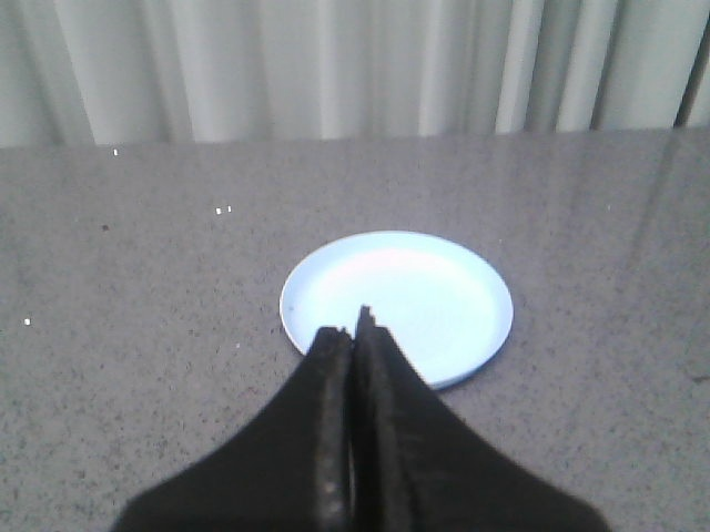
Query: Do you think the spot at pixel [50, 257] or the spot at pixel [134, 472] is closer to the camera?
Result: The spot at pixel [134, 472]
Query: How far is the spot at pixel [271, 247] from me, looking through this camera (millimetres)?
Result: Approx. 529mm
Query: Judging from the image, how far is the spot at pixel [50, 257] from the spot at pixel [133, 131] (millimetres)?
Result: Approx. 261mm
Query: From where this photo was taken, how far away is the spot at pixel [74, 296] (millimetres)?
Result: Approx. 478mm
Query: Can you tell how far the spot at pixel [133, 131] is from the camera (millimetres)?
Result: Approx. 730mm
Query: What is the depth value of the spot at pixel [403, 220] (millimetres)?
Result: Approx. 563mm
